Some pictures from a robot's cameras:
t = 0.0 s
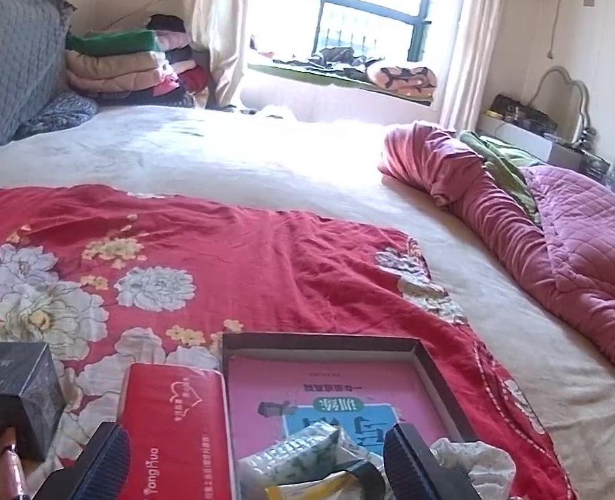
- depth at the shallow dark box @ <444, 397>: 0.39 meters
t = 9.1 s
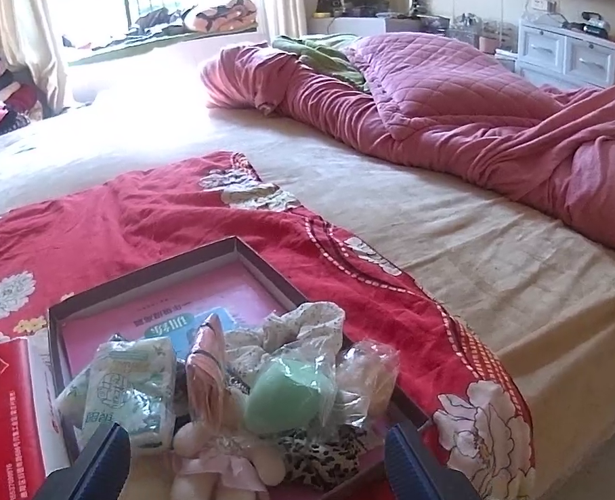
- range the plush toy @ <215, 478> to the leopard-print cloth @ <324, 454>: 0.08 meters
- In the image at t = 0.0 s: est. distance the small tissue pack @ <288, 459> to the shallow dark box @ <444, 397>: 0.21 meters
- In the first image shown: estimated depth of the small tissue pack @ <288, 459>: 0.25 meters
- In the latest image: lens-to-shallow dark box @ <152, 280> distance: 0.43 meters
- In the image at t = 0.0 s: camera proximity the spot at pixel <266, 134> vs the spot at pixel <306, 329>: the spot at pixel <306, 329>
